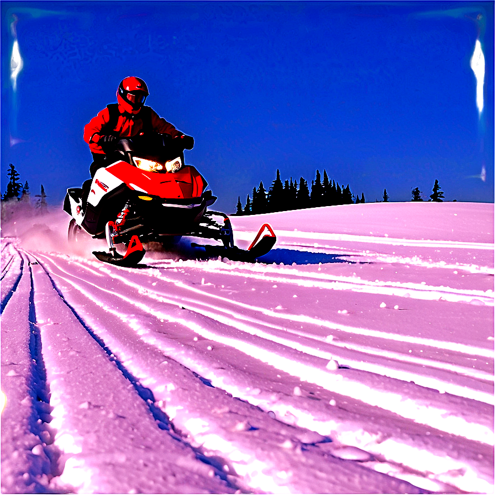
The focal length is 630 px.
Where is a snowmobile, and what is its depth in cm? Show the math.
Pixel: (153, 204)
Edge pixels: (68, 189), (274, 234)
Size in the image = √((274 - 68)² + (234 - 189)²) = 211 px
Real size ≈ 146.6 cm
Distance from the camera = focal length × real size / size in the image = 630 × 146.6 / 211 = 437.7 cm
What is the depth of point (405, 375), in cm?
231.7
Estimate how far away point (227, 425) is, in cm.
216.1
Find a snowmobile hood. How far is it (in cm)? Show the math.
Pixel: (161, 181)
Edge pixels: (106, 169), (205, 187)
Size in the image = √((205 - 106)² + (187 - 169)²) = 101 px
Real size ≈ 69.7 cm
Distance from the camera = focal length × real size / size in the image = 630 × 69.7 / 101 = 434.8 cm
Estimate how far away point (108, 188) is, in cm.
451.9
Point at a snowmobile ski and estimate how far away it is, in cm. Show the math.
Pixel: (244, 254)
Edge pixels: (191, 245), (276, 240)
Size in the image = √((276 - 191)² + (245 - 240)²) = 85 px
Real size ≈ 58.7 cm
Distance from the camera = focal length × real size / size in the image = 630 × 58.7 / 85 = 435.1 cm
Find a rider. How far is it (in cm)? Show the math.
Pixel: (124, 127)
Edge pixels: (84, 209), (145, 83)
Size in the image = √((145 - 84)² + (209 - 83)²) = 140 px
Real size ≈ 107.2 cm
Distance from the camera = focal length × real size / size in the image = 630 × 107.2 / 140 = 482.4 cm
